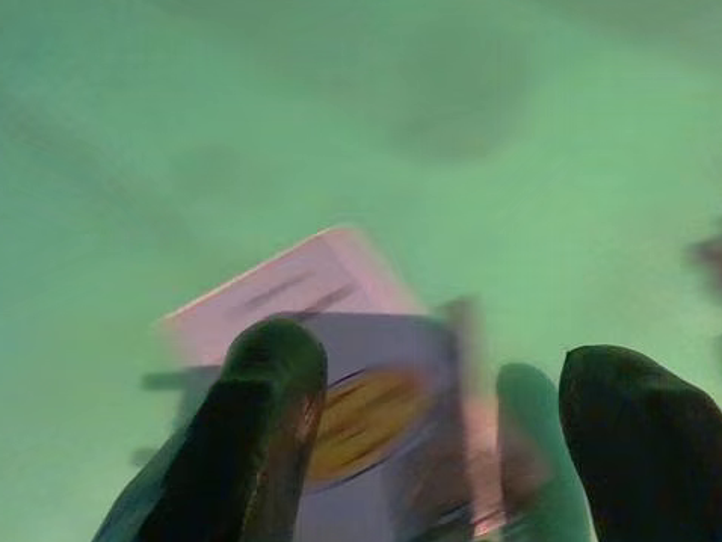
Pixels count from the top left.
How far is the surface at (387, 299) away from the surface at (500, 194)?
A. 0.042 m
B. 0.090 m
A
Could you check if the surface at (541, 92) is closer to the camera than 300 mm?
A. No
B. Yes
B
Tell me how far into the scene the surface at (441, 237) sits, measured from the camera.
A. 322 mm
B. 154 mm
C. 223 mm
B
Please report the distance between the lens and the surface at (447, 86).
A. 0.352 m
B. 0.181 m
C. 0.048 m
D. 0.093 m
B
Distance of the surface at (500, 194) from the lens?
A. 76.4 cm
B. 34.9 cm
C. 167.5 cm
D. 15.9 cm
D
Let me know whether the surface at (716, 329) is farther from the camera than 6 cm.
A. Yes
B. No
A
